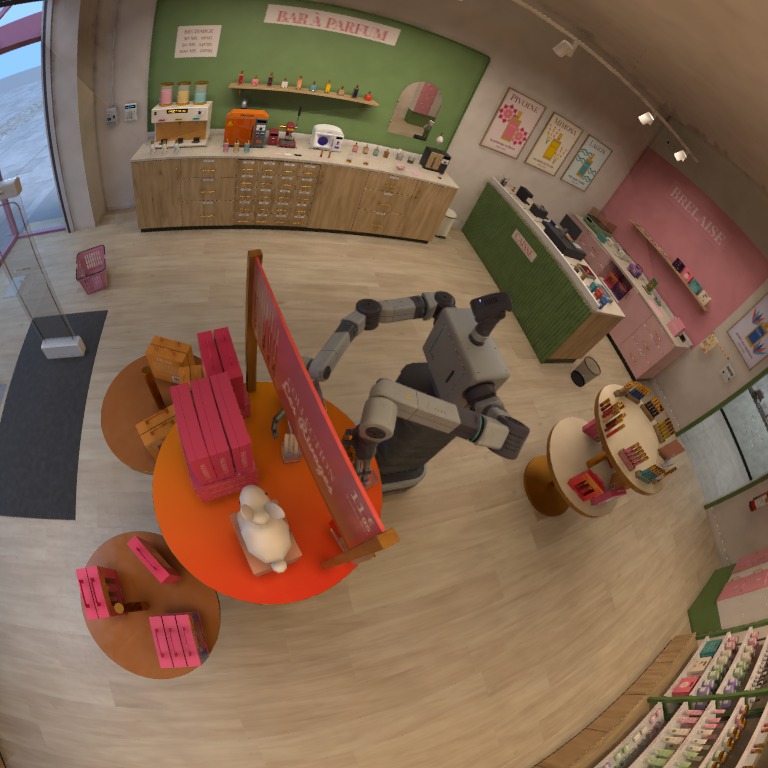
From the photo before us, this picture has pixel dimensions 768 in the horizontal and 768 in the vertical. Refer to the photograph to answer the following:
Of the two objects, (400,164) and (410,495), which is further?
(400,164)

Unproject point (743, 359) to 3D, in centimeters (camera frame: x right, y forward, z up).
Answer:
(473.2, 288.3, 32.3)

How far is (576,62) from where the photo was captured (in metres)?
2.520

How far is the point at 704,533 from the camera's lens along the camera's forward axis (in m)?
3.103

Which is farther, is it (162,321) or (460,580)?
(162,321)

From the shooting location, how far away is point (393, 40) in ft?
7.487

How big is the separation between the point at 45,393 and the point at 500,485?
3627mm

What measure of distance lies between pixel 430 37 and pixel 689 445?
6.424 m

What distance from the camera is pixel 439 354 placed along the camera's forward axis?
1421mm

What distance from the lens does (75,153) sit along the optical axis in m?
1.934

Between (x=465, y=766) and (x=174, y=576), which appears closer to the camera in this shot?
(x=174, y=576)

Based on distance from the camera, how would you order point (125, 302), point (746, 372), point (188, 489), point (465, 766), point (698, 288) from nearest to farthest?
point (188, 489)
point (465, 766)
point (125, 302)
point (746, 372)
point (698, 288)

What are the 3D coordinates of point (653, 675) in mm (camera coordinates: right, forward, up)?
(2421, 1687, -2618)

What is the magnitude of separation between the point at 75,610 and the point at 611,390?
12.342 feet

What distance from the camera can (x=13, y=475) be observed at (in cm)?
138.1

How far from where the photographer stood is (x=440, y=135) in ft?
10.486

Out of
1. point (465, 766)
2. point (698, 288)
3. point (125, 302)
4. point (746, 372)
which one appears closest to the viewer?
point (465, 766)

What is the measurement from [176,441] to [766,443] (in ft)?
30.416

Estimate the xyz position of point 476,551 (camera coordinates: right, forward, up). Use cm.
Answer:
(65.5, 224.0, -118.7)

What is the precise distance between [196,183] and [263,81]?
4.051ft

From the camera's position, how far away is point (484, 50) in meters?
2.454

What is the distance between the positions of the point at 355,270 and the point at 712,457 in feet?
21.412

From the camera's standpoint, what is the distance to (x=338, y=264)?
343.1 cm
